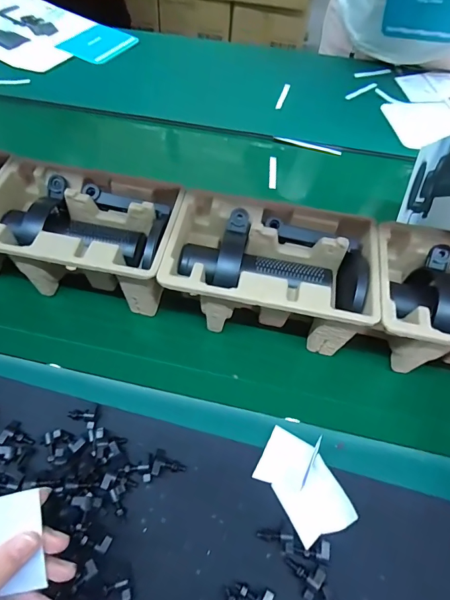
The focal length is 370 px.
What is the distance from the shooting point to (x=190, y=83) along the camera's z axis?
90.7 centimetres

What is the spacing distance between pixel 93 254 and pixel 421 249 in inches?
14.27

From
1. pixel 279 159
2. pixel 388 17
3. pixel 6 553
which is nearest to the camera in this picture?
pixel 6 553

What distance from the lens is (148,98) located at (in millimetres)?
904

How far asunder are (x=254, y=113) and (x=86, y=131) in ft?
2.018

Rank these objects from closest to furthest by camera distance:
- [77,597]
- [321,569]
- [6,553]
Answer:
[6,553] < [77,597] < [321,569]

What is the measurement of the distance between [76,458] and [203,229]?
0.956 feet

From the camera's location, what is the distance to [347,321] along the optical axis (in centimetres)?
37.5

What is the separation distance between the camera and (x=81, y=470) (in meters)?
0.336

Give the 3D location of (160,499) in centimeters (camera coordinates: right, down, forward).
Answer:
(-6.3, 19.3, 35.4)

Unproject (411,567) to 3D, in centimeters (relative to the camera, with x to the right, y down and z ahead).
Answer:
(16.5, 23.8, 34.3)

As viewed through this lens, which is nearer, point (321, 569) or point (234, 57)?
point (321, 569)

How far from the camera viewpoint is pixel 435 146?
509 mm

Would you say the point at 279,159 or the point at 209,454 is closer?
the point at 209,454

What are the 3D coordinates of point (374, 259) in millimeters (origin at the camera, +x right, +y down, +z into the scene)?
(159, -43, 411)

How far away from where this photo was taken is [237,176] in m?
1.154

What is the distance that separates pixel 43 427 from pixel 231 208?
1.051ft

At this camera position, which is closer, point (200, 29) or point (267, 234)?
point (267, 234)

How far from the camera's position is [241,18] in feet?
4.113

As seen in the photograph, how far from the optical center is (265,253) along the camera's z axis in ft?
1.453

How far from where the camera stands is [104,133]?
132.7 centimetres

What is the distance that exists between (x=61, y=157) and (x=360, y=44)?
2.930 feet

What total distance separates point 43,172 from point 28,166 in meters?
0.024
